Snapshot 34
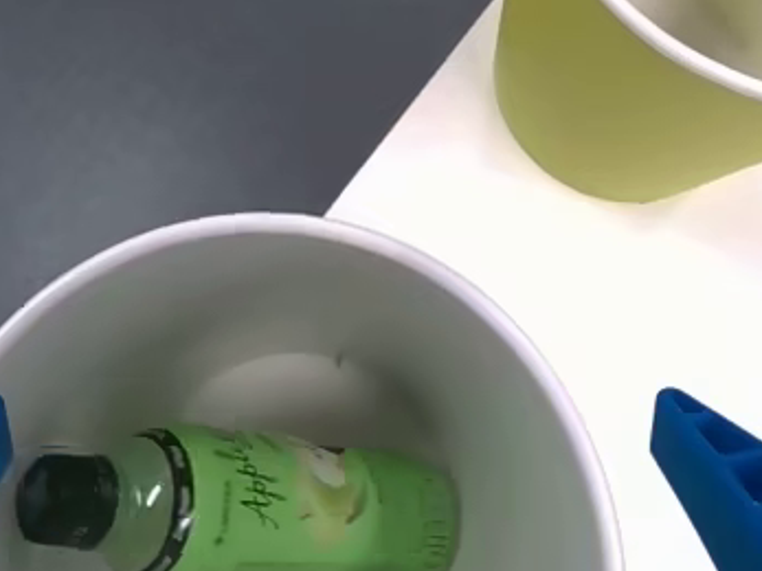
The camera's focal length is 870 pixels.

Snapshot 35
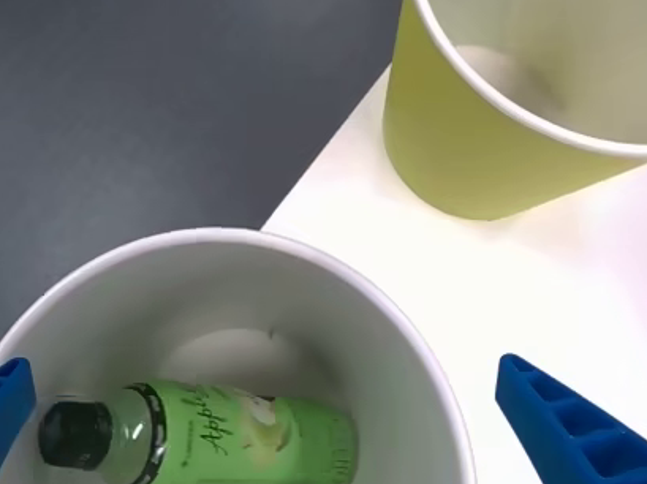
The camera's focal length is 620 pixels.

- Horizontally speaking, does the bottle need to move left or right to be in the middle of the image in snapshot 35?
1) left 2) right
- 2
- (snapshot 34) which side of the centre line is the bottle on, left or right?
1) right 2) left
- 2
